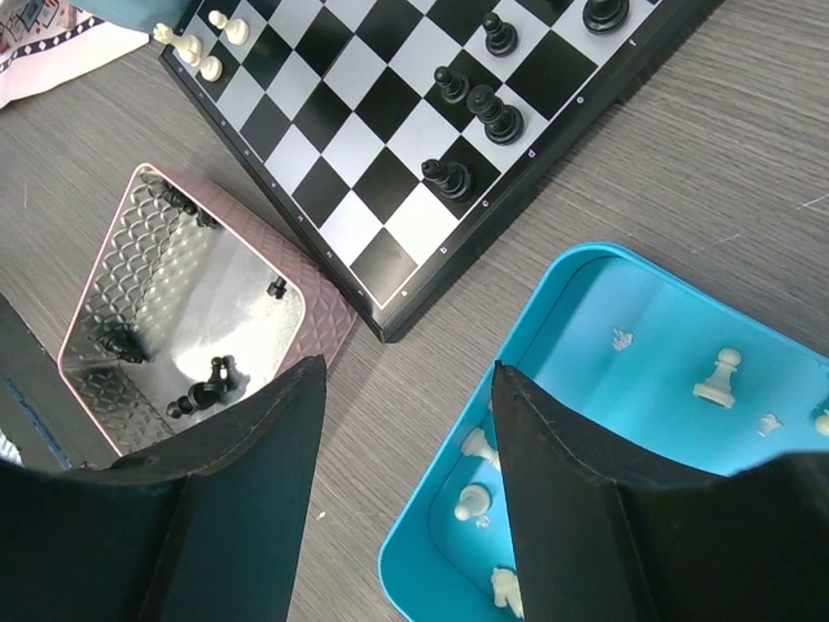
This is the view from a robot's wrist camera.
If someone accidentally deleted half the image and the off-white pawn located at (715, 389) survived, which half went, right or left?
left

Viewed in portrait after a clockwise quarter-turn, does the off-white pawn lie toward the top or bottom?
bottom

